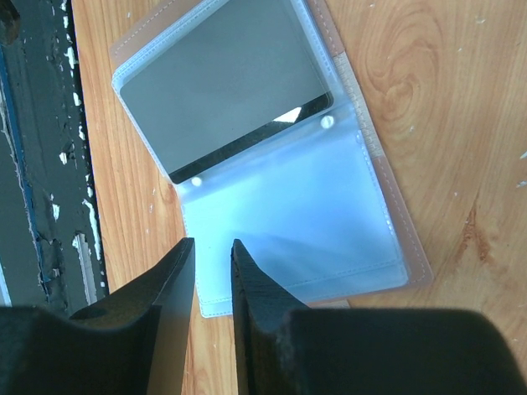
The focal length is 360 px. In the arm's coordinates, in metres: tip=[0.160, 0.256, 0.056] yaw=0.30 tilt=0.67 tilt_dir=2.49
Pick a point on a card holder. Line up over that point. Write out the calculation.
Card holder: pixel (234, 80)
Where the gripper would land: (239, 219)
Error right in the picture: about 0.000 m
Error up in the picture: about 0.065 m
Picture right, in the arm's axes = (cos(yaw), sin(yaw)) = (cos(0.30), sin(0.30)) = (0.955, 0.296)
Picture up, in the arm's axes = (-sin(yaw), cos(yaw)) = (-0.296, 0.955)
Move = error right * picture right + error up * picture up = 0.000 * (0.955, 0.296) + 0.065 * (-0.296, 0.955) = (-0.019, 0.062) m
Goal = tip + move = (0.160, 0.256) + (-0.019, 0.062) = (0.141, 0.318) m
Length of the move = sqrt((-0.019)^2 + 0.062^2) = 0.065 m
Lined up before the move (within 0.02 m)? 0.065 >= 0.02, so no
